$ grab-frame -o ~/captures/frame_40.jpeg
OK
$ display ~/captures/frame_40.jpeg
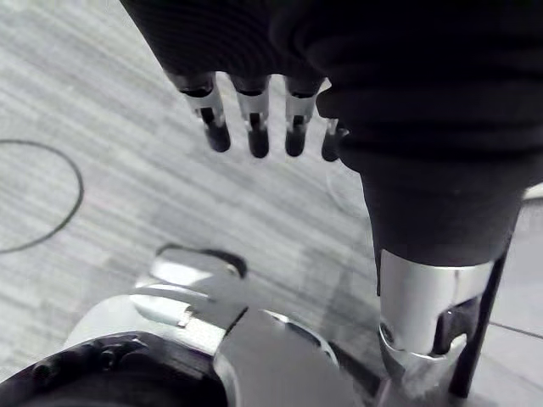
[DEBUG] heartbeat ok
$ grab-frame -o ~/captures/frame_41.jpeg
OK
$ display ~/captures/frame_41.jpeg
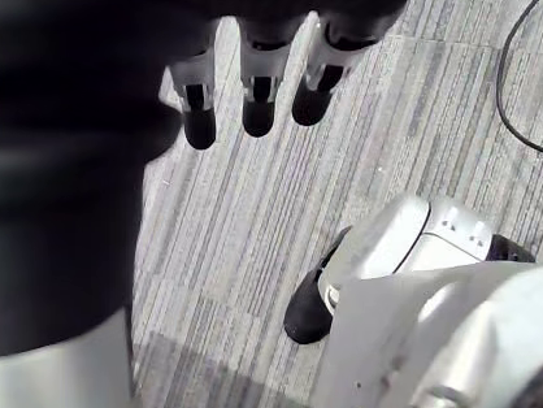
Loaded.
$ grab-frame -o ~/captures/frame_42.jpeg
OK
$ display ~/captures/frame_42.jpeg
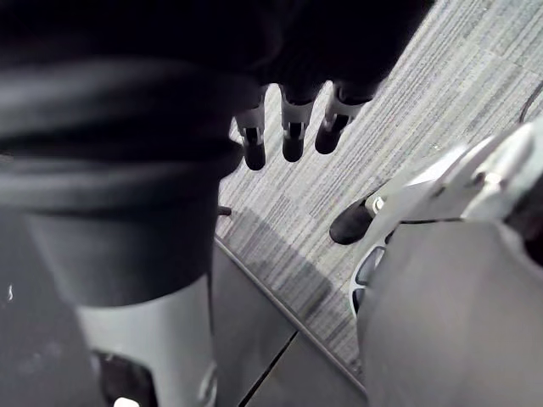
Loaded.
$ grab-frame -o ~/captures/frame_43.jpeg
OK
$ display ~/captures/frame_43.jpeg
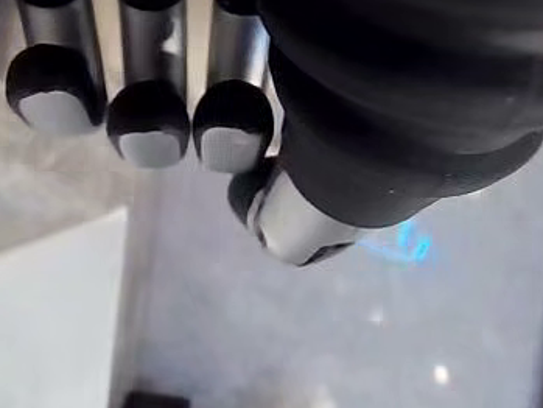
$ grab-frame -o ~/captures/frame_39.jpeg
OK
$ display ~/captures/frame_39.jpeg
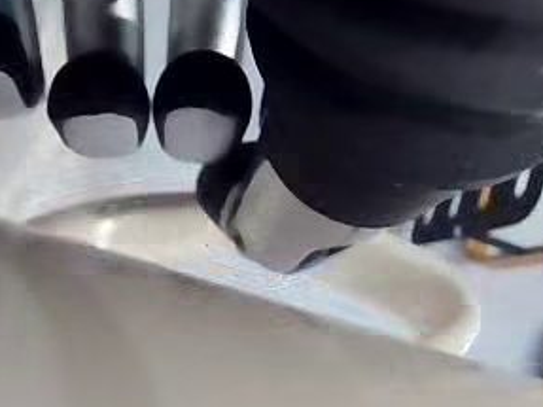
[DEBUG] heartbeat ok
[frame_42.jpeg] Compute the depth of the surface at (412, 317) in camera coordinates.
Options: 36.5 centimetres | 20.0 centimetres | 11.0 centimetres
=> 11.0 centimetres
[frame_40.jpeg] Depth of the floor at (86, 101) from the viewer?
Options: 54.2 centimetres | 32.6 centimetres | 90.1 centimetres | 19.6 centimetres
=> 54.2 centimetres
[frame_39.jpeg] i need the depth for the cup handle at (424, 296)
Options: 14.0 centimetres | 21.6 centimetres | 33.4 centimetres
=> 14.0 centimetres
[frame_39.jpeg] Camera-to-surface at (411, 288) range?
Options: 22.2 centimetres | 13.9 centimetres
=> 13.9 centimetres
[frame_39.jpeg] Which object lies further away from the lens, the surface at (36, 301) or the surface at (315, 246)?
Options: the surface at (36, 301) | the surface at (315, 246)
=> the surface at (315, 246)
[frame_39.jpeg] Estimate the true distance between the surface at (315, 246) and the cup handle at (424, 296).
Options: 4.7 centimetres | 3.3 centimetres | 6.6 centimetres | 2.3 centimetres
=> 4.7 centimetres
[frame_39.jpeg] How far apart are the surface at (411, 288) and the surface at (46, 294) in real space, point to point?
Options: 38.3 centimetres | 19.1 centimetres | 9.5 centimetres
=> 9.5 centimetres
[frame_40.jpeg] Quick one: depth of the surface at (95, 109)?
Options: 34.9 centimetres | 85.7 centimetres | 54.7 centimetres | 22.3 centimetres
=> 54.7 centimetres
